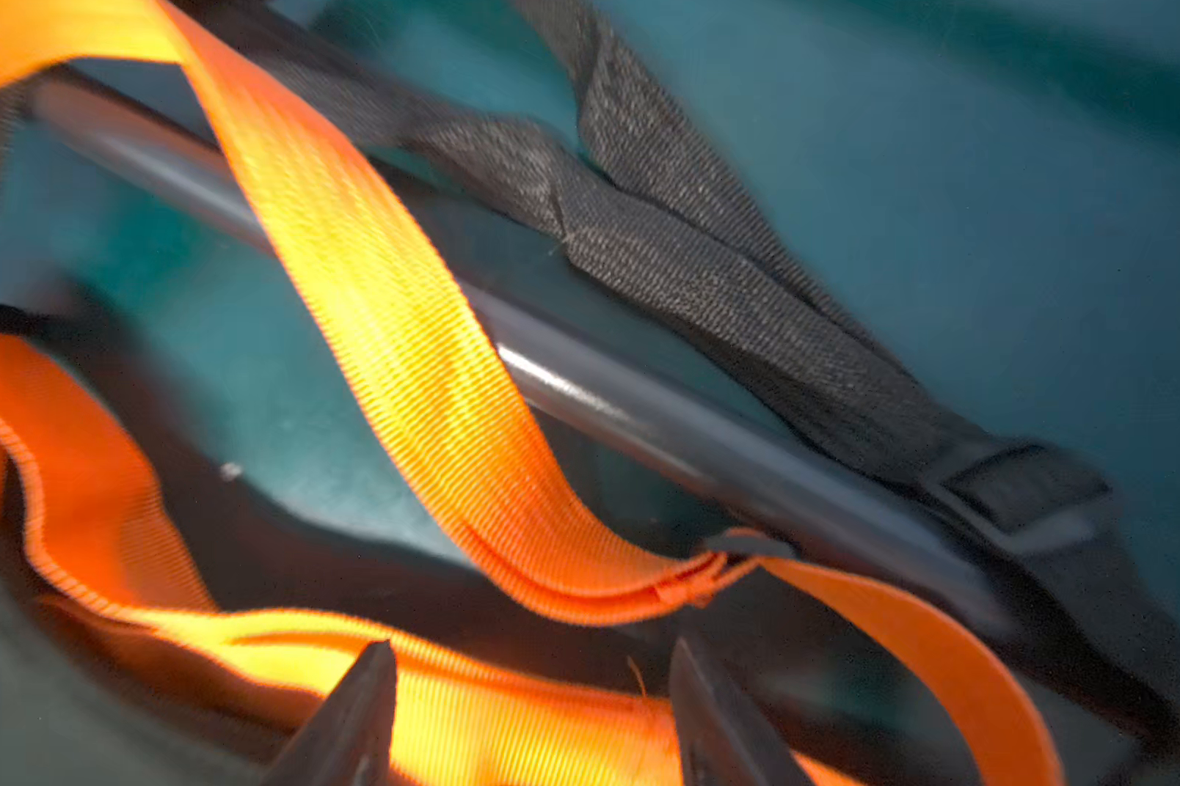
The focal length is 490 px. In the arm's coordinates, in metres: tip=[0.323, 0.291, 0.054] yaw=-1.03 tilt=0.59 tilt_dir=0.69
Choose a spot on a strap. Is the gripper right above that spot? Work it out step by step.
Strap: pixel (511, 746)
Spot straight below the gripper: (551, 623)
Offset right in the picture ≈ -0.008 m
Offset up in the picture ≈ -0.017 m
Picture right, in the arm's axes = (cos(yaw), sin(yaw)) = (cos(-1.03), sin(-1.03)) = (0.515, -0.857)
Picture up, in the arm's axes = (-sin(yaw), cos(yaw)) = (0.857, 0.515)
Move = offset right * picture right + offset up * picture up = -0.008 * (0.515, -0.857) + (-0.017) * (0.857, 0.515) = (-0.019, -0.002) m
Goal = tip + move = (0.323, 0.291) + (-0.019, -0.002) = (0.304, 0.289) m
Length of the move = sqrt((-0.019)^2 + (-0.002)^2) = 0.019 m
Lined up (within 0.02 m)? 0.019 < 0.02, so yes
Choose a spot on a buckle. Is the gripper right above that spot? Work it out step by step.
Buckle: pixel (1069, 514)
Spot straight below the gripper: (551, 623)
Offset right in the picture ≈ 0.095 m
Offset up in the picture ≈ 0.033 m
Picture right, in the arm's axes = (cos(yaw), sin(yaw)) = (cos(-1.03), sin(-1.03)) = (0.515, -0.857)
Picture up, in the arm's axes = (-sin(yaw), cos(yaw)) = (0.857, 0.515)
Move = offset right * picture right + offset up * picture up = 0.095 * (0.515, -0.857) + 0.033 * (0.857, 0.515) = (0.077, -0.064) m
Goal = tip + move = (0.323, 0.291) + (0.077, -0.064) = (0.400, 0.227) m
Length of the move = sqrt(0.077^2 + (-0.064)^2) = 0.100 m
Lined up (within 0.02 m)? 0.100 >= 0.02, so no
